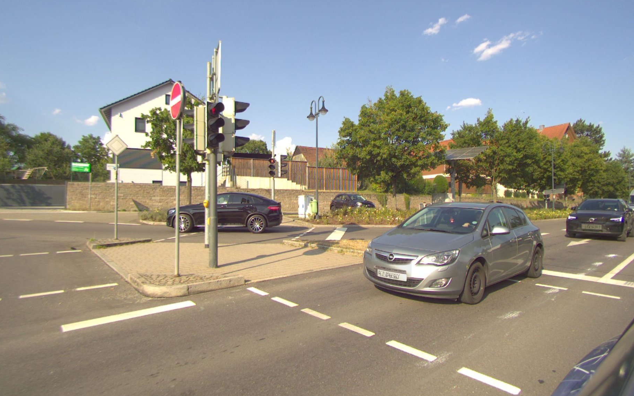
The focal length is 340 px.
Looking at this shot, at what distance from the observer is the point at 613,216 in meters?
13.3

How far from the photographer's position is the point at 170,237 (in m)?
11.4

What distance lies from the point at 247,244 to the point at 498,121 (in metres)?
24.0

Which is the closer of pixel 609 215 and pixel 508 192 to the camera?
pixel 609 215

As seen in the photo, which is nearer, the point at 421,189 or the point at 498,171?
the point at 498,171

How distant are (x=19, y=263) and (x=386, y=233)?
24.7 ft

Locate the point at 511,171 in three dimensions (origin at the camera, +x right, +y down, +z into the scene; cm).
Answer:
(1495, -193, 2676)

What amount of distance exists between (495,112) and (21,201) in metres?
35.9

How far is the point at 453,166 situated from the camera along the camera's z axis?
80.1ft

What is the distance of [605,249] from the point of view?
414 inches

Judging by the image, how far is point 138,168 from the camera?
31910mm

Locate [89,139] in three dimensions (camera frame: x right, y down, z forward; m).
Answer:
(-48.05, -11.87, 71.45)

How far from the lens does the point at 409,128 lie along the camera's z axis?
1982 cm

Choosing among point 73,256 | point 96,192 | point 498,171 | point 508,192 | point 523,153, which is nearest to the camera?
point 73,256

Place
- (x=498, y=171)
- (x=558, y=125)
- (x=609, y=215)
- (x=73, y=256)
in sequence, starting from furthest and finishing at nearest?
1. (x=558, y=125)
2. (x=498, y=171)
3. (x=609, y=215)
4. (x=73, y=256)

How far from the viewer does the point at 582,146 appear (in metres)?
38.6

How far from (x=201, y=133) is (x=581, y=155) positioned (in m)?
44.8

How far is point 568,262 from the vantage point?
8237mm

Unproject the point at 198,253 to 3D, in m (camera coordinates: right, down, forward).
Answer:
(-2.94, 1.32, 8.47)

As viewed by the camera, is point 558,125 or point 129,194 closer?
point 129,194

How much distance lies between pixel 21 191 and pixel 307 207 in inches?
866

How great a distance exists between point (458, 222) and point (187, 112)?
233 inches

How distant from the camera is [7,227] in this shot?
1329 cm
